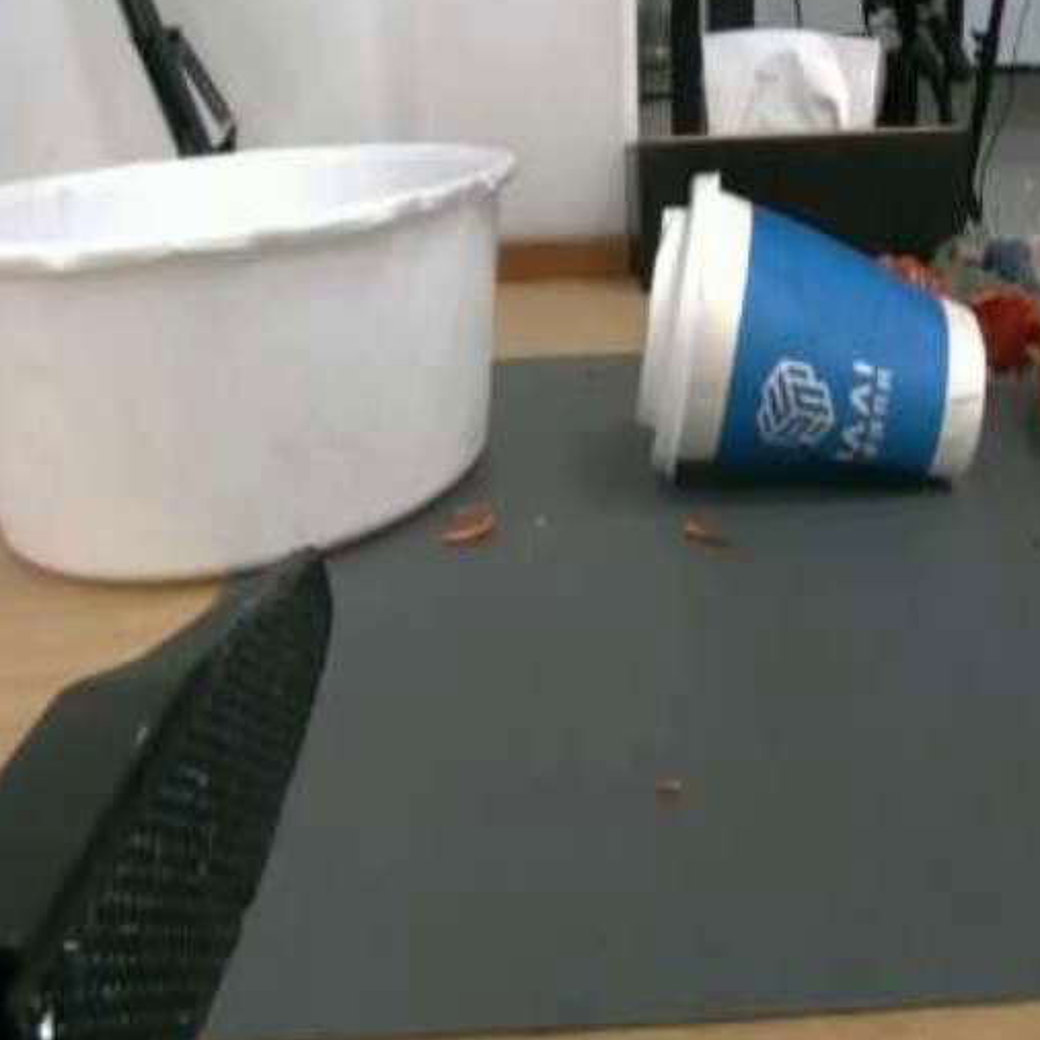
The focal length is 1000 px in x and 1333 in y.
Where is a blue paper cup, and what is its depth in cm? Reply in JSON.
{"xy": [796, 358], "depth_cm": 36.2}
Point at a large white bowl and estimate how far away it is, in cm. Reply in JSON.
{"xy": [220, 362], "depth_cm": 31.3}
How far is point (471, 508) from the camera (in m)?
0.39
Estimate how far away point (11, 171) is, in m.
0.76
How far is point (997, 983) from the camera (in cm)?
19.0
